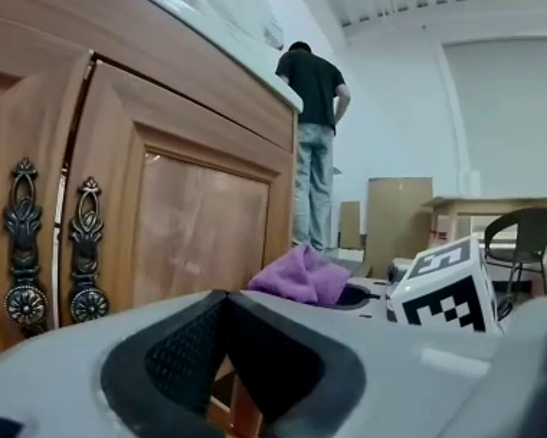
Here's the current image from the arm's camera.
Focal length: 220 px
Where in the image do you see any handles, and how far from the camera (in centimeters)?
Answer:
(25, 231), 7 cm
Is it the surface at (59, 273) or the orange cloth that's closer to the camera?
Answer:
can't see any orange cloth
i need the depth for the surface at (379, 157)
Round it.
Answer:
220 cm
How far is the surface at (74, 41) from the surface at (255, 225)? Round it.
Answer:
25 cm
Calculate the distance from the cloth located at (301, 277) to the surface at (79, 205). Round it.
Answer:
21 cm
